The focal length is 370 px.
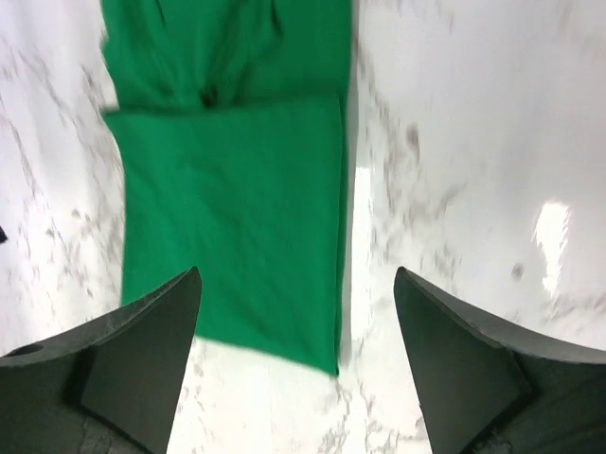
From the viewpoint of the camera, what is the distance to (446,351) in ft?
0.319

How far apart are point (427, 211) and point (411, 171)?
0.084ft

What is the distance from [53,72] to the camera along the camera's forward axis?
36.2 cm

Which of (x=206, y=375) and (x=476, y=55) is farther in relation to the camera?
(x=206, y=375)

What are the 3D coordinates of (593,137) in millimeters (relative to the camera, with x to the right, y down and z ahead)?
(140, -43, 176)

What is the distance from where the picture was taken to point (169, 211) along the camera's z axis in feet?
1.006

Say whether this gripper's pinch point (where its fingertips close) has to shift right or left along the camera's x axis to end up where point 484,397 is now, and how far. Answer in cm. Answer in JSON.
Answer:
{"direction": "right", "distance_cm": 4.0}

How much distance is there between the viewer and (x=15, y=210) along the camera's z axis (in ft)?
1.499

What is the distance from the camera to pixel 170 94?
0.273 metres

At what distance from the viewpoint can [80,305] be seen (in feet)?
1.421

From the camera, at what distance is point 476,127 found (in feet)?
0.651

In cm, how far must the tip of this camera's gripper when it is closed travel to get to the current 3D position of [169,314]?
5.3

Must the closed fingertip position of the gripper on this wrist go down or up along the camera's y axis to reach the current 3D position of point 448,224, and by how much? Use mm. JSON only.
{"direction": "up", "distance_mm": 23}

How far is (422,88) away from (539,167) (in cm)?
7.4

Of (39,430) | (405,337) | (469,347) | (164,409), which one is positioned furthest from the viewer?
(405,337)

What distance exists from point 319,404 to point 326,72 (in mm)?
244

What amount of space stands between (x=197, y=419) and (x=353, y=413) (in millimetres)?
181

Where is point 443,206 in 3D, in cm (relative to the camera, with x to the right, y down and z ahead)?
(8.3, -1.2, 21.6)

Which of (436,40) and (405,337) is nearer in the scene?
(405,337)

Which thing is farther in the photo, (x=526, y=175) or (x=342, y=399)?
(x=342, y=399)

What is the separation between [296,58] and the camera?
232 millimetres

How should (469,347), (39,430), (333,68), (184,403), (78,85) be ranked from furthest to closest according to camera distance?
(184,403), (78,85), (333,68), (469,347), (39,430)

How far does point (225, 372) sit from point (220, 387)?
0.021m

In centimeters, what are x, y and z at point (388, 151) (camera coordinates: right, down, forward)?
(5.3, -4.6, 22.4)

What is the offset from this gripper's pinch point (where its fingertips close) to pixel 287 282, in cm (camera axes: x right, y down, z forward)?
(-0.8, 1.7, 11.0)

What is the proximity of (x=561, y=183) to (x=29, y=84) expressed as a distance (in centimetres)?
47.9

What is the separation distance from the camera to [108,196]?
36.2 centimetres
